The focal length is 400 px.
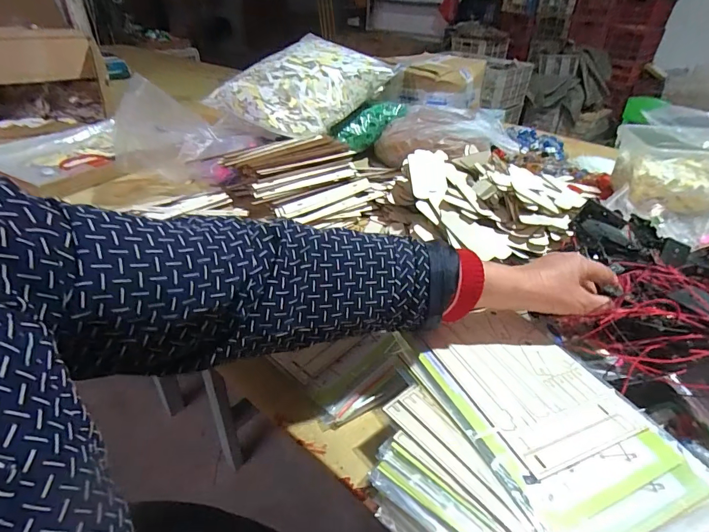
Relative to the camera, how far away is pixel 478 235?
0.62m

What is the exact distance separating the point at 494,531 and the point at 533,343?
0.629 feet

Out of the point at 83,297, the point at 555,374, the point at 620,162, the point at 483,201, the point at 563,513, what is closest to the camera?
the point at 83,297

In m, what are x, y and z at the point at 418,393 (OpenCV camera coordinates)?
(0.059, 0.118, 0.368)

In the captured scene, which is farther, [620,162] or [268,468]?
[268,468]

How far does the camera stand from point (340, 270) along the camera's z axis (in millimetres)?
336

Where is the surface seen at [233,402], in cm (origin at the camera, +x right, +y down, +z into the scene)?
(-30.8, 34.6, 101.3)

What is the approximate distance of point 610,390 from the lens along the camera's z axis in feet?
1.21

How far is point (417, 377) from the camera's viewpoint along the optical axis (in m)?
0.38

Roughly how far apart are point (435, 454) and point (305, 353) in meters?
0.18

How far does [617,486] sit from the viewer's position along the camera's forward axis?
0.970 feet

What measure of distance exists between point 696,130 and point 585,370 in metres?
0.67

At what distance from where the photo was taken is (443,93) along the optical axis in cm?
104.4

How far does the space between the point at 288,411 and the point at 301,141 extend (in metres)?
0.54

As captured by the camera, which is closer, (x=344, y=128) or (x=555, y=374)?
(x=555, y=374)

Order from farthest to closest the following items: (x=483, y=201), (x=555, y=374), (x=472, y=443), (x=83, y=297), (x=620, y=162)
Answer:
(x=620, y=162) > (x=483, y=201) > (x=555, y=374) > (x=472, y=443) > (x=83, y=297)

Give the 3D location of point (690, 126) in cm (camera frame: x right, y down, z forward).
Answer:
(66.2, -27.4, 78.7)

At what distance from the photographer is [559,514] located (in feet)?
0.91

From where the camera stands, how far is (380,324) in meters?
0.36

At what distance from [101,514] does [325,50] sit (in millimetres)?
901

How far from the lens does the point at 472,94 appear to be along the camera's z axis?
1118 millimetres

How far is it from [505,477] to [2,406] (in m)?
0.30

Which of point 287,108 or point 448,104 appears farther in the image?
point 448,104
